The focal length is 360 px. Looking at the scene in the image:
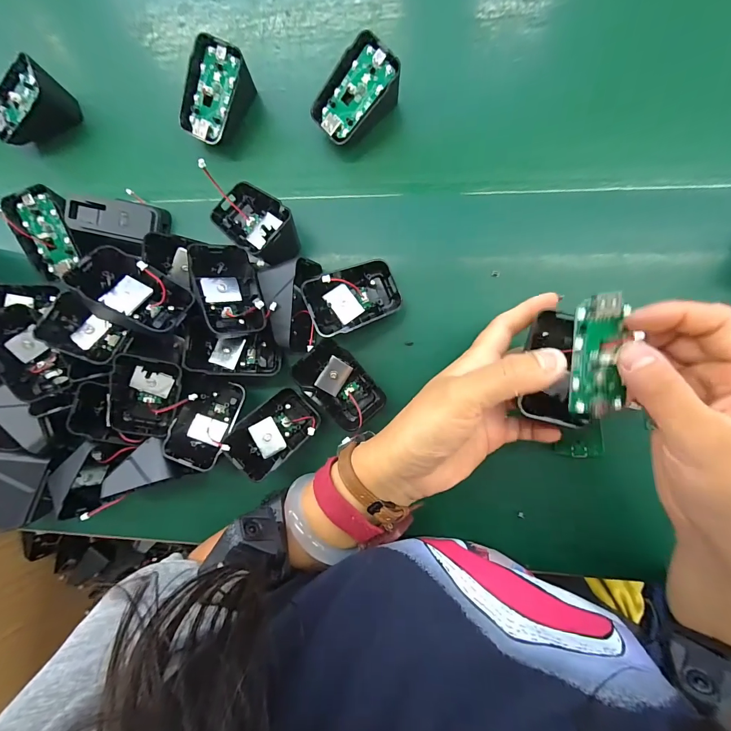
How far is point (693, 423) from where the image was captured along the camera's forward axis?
16.5 cm

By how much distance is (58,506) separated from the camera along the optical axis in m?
0.283

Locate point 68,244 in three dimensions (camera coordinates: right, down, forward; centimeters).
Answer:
(-24.1, -9.8, 29.3)

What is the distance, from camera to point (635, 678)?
0.170 m

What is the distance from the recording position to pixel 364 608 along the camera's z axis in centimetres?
16.8

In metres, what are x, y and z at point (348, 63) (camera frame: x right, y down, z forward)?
(-0.013, -0.228, 0.273)

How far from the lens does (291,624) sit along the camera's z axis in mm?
155

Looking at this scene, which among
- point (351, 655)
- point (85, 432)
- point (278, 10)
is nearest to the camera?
point (351, 655)

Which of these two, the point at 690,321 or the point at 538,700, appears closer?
the point at 538,700

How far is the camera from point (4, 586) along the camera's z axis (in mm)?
509

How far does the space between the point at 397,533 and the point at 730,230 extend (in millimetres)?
328

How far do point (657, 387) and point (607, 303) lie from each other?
4.7 cm

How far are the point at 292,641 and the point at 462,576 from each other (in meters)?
0.096

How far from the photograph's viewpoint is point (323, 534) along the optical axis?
0.235 meters

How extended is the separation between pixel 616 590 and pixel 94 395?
0.557 metres

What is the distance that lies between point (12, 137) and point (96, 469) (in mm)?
298

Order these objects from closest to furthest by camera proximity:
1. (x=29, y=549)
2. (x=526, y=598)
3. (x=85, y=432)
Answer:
(x=526, y=598), (x=85, y=432), (x=29, y=549)

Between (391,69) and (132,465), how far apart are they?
0.358 m

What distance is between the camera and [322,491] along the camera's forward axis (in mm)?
229

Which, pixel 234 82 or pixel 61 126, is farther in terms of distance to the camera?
pixel 61 126

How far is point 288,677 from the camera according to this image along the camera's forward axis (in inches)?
5.12

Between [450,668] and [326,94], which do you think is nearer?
[450,668]

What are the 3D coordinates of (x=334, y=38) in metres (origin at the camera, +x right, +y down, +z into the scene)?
(-0.027, -0.278, 0.307)
